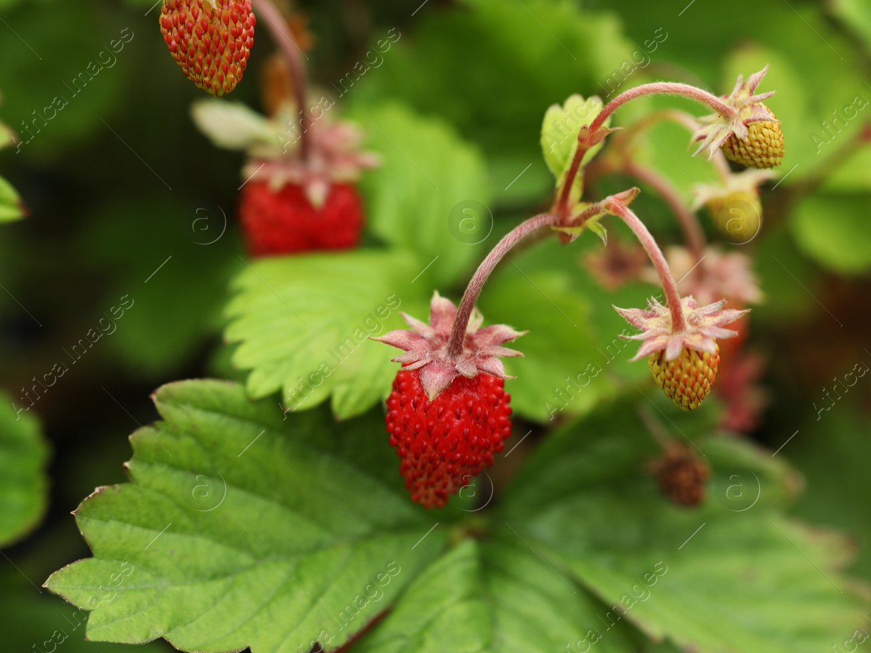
What's the range from the camera to the point at 431,444?
Roughly 12.2 cm

Estimate depth: the green leaf near 247,531.
Roughly 13.2 cm

From this vantage point, how far off is the red ripe strawberry near 447,401?
Roughly 12.2 cm

What is the distance between the camera and the unripe yellow strawberry near 685,375?
Roughly 11.5 cm

